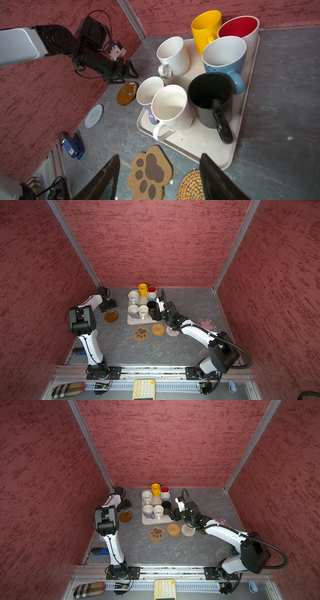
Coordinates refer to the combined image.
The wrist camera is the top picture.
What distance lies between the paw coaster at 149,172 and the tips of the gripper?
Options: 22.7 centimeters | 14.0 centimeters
22.7 centimeters
